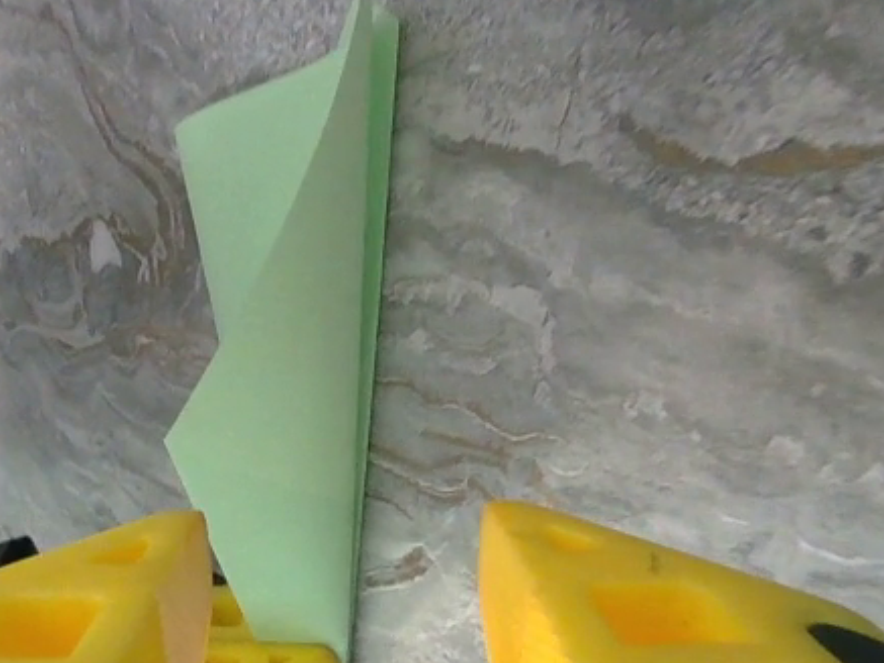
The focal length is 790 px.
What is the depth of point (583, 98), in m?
0.141
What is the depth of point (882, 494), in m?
0.113
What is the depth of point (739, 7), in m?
0.121
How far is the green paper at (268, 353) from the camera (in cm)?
19.4
